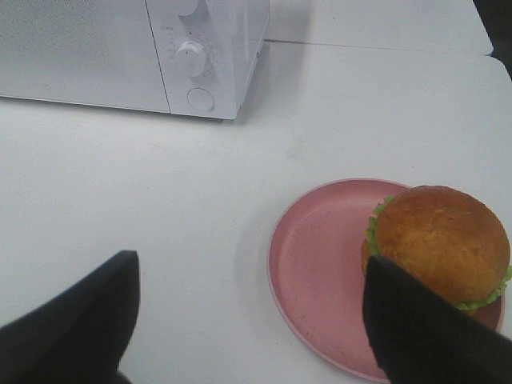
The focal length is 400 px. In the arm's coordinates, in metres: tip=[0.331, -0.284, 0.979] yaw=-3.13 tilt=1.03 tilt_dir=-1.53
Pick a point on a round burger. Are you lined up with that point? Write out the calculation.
Round burger: at (441, 239)
Going straight down, the gripper lands: below the image
Gap right in the image ≈ 0.133 m
Gap up in the image ≈ 0.096 m
Image right, in the arm's axes = (cos(yaw), sin(yaw)) = (cos(-3.13), sin(-3.13)) = (-1.000, -0.012)
Image up, in the arm's axes = (-sin(yaw), cos(yaw)) = (0.012, -1.000)
Move = gap right × image right + gap up × image up = 0.133 × (-1.000, -0.012) + 0.096 × (0.012, -1.000) = (-0.132, -0.098) m
Goal = tip + move = (0.331, -0.284) + (-0.132, -0.098) = (0.199, -0.382) m
Distance to move = √((-0.132)² + (-0.098)²) = 0.164 m
Lined up (within 0.02 m)? 0.164 ≥ 0.02, so no
